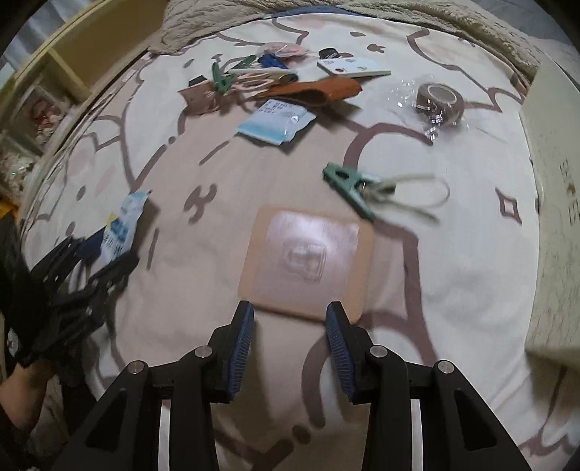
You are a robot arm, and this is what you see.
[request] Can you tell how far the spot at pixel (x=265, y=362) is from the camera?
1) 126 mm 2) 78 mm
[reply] 1
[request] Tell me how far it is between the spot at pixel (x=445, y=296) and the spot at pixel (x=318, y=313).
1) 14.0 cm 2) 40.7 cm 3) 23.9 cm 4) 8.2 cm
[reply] 4
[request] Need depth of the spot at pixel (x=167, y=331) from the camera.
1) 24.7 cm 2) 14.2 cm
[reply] 2
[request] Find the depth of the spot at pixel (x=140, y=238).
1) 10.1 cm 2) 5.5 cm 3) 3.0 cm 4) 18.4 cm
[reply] 4
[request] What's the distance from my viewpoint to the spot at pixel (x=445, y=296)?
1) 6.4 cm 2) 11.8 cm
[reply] 2
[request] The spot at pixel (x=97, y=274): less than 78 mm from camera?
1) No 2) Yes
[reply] 1
